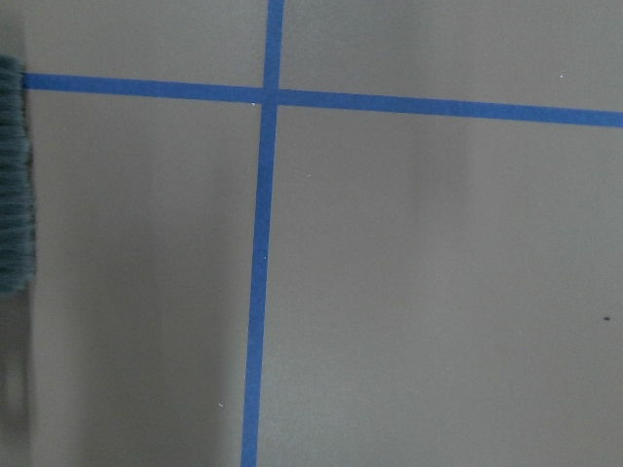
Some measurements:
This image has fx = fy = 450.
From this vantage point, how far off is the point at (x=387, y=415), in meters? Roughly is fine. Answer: 0.30 m
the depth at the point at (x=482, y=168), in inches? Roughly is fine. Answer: 12 in
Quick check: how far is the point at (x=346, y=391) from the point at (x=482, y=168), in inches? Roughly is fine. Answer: 7 in
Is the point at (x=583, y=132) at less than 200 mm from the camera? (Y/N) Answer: N
